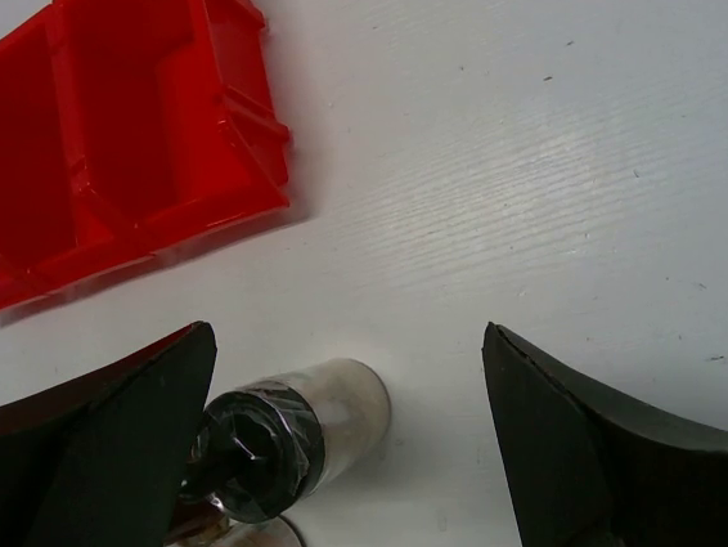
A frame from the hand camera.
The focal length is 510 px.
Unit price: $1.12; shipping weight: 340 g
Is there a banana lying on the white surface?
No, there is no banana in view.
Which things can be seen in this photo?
Red plastic bin, dark-topped cylindrical container, part of another rounded object, two dark gripper fingers, white surface.
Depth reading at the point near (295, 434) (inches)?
Roughly 9 inches.
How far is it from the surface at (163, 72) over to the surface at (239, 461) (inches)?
About 13 inches, straight-line.
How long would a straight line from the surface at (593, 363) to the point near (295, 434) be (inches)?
Looks like 6 inches.
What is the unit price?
$1.12
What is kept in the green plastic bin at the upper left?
The bin is red, and looks empty.
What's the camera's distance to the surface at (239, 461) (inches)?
Its depth is about 9 inches.
